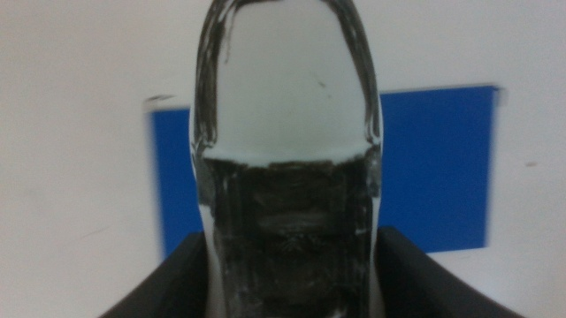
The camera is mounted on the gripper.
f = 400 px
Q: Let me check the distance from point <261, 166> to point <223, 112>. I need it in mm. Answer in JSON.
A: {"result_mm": 17}
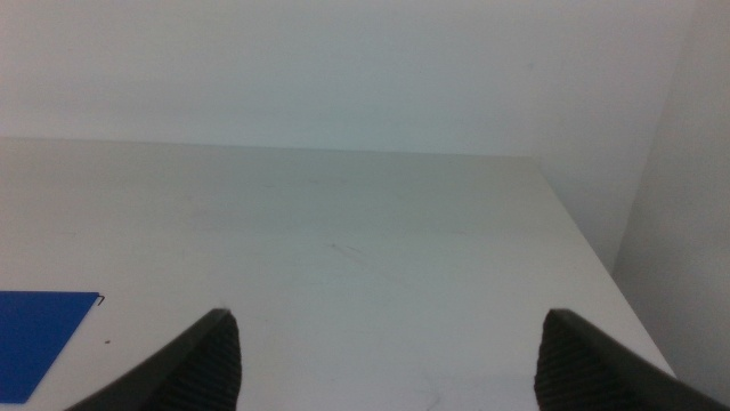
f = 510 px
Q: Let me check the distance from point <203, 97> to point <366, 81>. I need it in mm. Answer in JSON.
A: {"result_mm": 193}
